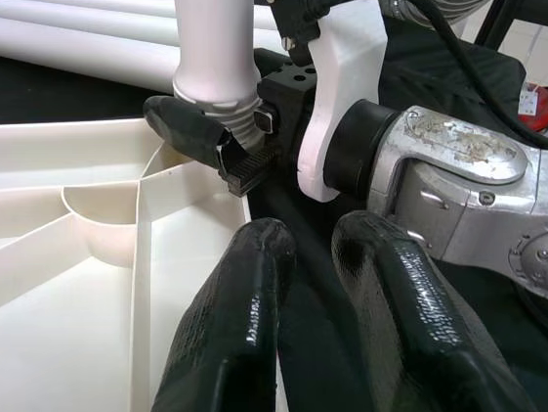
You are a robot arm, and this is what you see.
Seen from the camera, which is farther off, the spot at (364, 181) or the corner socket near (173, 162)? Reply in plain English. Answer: The corner socket near (173, 162) is further.
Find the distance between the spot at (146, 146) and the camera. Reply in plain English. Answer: The depth is 24.5 cm.
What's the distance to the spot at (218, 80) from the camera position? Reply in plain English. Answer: Around 18.5 cm.
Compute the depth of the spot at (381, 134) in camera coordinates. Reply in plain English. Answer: Roughly 16.2 cm.
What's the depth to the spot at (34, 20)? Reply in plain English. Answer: It's roughly 33.3 cm from the lens.
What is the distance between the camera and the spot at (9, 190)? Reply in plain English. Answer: The camera is 19.1 cm from the spot at (9, 190).
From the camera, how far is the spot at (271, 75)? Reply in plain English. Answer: Around 18.3 cm.
